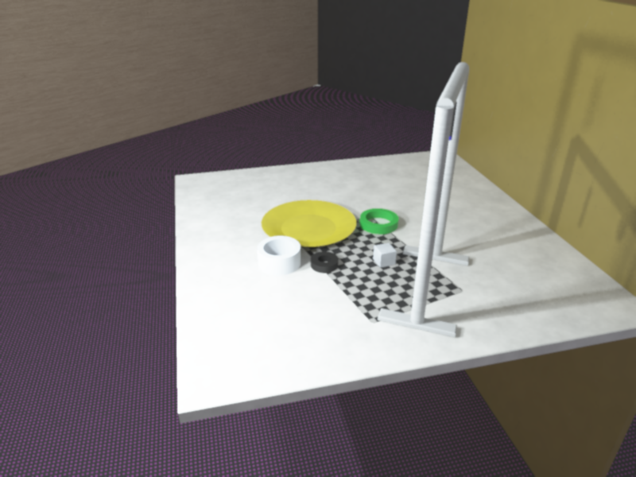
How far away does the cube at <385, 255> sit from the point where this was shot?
4.1 feet.
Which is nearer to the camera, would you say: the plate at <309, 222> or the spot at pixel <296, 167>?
The plate at <309, 222>.
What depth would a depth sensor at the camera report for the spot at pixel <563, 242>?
4.4 feet.
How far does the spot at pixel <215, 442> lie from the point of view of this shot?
5.7 feet.
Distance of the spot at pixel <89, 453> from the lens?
5.6 feet.
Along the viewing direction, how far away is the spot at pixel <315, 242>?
4.4 feet.
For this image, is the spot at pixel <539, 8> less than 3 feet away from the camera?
No.
